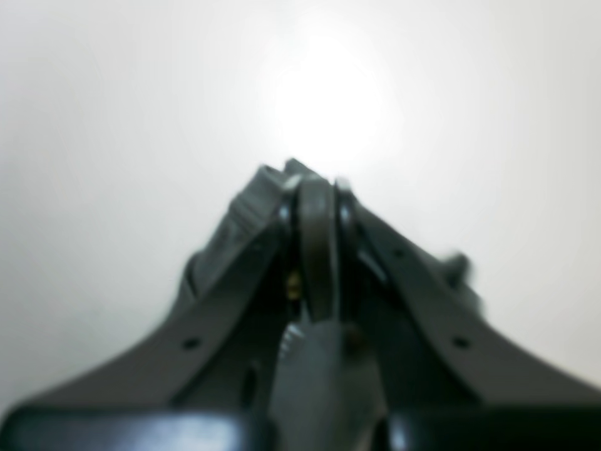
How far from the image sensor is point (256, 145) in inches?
8.34

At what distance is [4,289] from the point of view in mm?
237

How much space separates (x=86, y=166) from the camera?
0.237 metres

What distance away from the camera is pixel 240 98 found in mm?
219

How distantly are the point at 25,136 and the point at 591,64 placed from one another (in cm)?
35.9

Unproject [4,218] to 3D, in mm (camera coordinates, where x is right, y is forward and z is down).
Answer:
(-198, 245, -5)

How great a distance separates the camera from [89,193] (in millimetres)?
233

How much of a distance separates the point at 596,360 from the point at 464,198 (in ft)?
0.340

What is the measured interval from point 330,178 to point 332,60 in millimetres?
74

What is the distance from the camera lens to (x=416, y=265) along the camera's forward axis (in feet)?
0.253

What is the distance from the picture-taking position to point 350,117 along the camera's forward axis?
20.1 cm

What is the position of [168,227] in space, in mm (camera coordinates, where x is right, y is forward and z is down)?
(-80, 218, 1)

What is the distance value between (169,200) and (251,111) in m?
0.075

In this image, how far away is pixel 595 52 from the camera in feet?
0.577

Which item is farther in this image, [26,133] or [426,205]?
[26,133]

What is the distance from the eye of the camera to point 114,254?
0.223m

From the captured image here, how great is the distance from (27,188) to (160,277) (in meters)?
0.117

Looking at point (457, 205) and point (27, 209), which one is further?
point (27, 209)

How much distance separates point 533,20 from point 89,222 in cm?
29.5

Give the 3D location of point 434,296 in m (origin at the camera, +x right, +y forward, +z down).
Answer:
(0.027, 0.067, 0.014)
